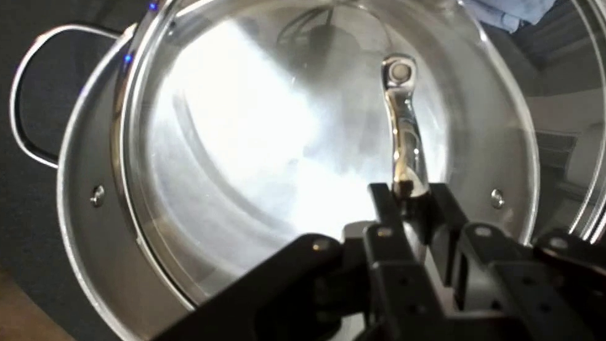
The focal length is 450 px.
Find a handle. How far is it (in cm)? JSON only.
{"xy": [398, 65], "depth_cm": 18.0}
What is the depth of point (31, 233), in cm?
34.4
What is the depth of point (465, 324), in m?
0.093
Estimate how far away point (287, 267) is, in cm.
11.0
